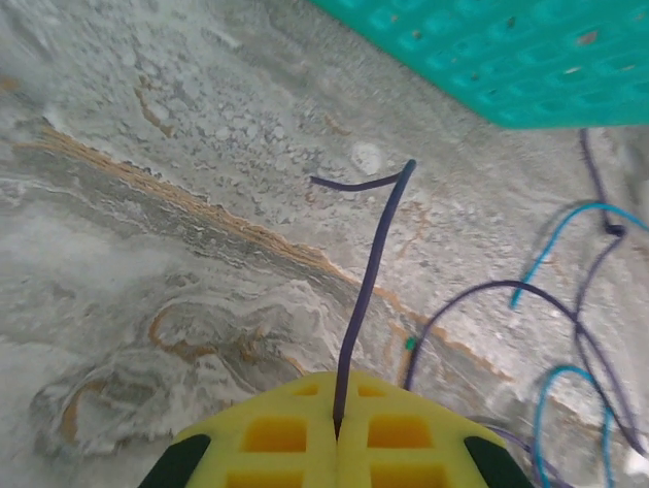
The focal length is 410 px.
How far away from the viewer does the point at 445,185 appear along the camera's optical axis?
0.457 ft

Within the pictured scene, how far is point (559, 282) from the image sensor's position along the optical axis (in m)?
0.159

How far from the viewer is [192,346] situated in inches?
4.07

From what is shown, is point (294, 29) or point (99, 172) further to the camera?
point (294, 29)

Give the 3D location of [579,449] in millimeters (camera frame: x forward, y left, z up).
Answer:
(157, -101, -81)

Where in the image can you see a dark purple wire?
(370, 274)

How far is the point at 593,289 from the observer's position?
0.549 feet

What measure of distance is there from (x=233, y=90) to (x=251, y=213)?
1.36 inches

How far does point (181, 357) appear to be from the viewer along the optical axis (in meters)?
0.102

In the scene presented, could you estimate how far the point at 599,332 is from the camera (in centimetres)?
16.7

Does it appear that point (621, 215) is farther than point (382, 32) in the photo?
Yes

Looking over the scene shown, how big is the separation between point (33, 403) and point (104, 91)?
0.074 metres

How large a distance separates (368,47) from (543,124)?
0.204ft

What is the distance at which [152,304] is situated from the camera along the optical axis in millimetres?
100

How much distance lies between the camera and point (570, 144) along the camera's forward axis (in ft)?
0.550

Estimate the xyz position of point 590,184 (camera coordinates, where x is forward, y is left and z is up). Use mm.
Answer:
(171, -115, 26)

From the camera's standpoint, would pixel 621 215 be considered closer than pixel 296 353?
No

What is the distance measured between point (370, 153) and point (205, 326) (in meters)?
0.071
